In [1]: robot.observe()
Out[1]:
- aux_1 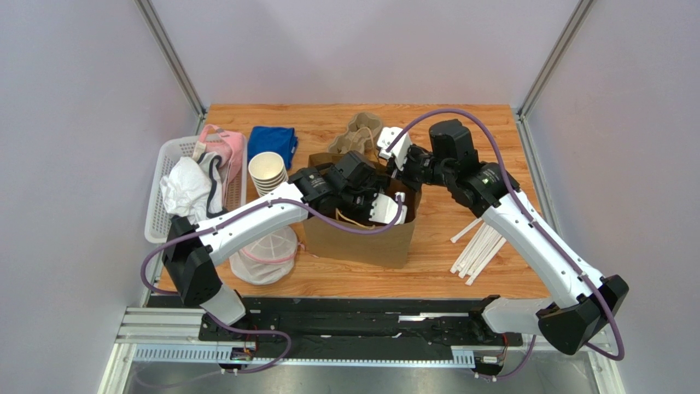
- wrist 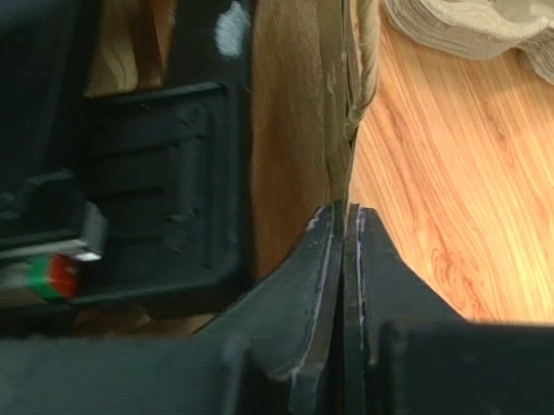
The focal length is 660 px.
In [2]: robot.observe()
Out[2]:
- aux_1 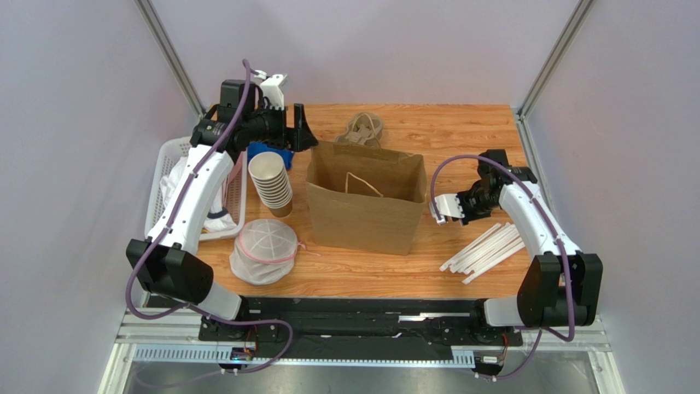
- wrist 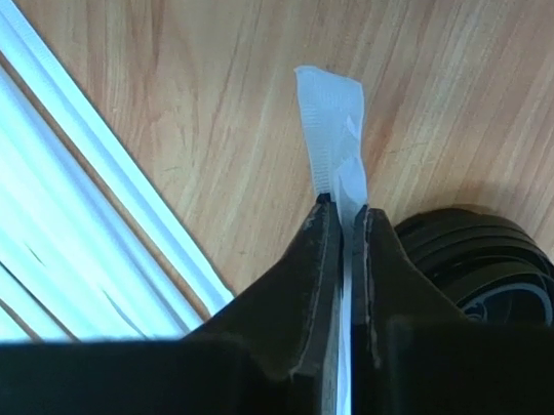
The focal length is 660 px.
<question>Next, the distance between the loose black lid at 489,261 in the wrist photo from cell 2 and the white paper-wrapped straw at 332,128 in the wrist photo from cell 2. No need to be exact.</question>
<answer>Approx. 13 cm.</answer>
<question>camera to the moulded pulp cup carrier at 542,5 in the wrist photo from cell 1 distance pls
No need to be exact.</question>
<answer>Approx. 40 cm.</answer>
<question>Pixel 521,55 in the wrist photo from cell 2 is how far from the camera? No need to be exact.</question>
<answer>Approx. 25 cm.</answer>
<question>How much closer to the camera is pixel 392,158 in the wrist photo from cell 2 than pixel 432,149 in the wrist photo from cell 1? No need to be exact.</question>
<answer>20 cm.</answer>
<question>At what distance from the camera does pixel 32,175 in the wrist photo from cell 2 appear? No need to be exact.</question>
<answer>Approx. 24 cm.</answer>
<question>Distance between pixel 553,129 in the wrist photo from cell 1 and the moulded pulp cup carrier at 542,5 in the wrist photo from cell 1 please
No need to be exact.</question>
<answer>Approx. 12 cm.</answer>
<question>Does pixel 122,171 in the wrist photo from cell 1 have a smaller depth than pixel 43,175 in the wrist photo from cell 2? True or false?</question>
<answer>True.</answer>
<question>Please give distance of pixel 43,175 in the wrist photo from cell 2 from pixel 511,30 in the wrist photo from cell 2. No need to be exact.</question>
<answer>Approx. 18 cm.</answer>
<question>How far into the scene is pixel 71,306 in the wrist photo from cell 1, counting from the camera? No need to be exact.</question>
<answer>Approx. 13 cm.</answer>
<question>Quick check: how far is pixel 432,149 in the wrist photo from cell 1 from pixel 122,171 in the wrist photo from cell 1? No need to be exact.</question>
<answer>Approx. 36 cm.</answer>
